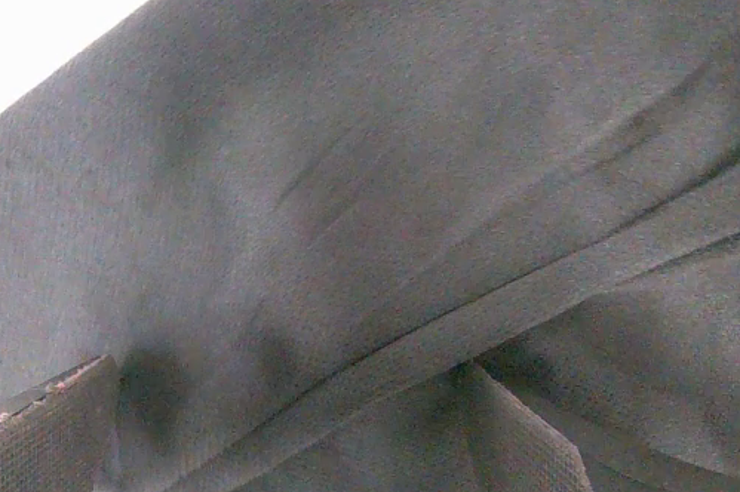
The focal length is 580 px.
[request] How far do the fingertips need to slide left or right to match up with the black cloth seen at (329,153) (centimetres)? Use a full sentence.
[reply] Compared with the fingertips, the black cloth seen at (329,153) sits off to the side by 1.1 cm right.
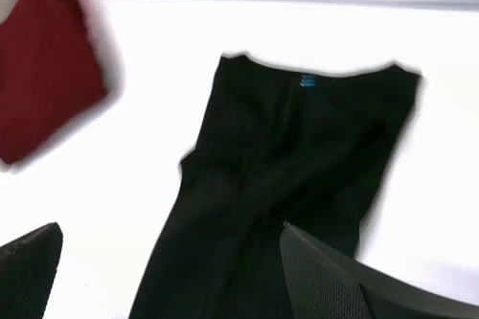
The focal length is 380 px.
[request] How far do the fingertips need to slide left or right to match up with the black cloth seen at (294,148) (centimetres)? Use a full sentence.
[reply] Compared with the fingertips, the black cloth seen at (294,148) sits off to the side by 12.0 cm right.
